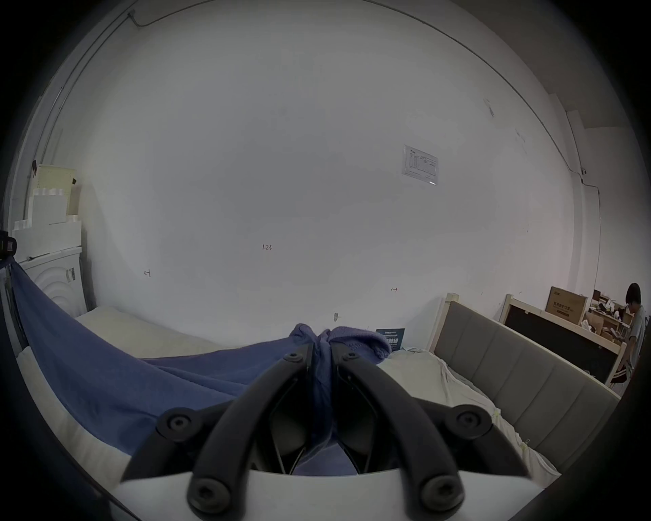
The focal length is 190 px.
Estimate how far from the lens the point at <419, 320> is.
96.9 cm

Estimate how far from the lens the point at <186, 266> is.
73.7 cm

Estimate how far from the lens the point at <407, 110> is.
77.1 cm

